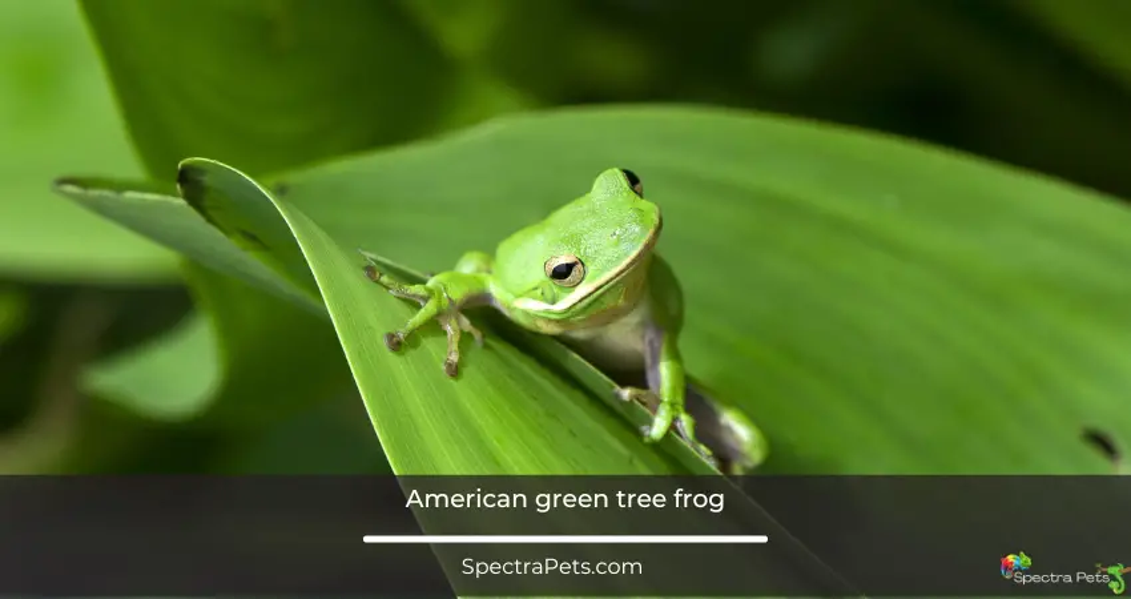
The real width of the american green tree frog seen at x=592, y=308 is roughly 2.6 cm.
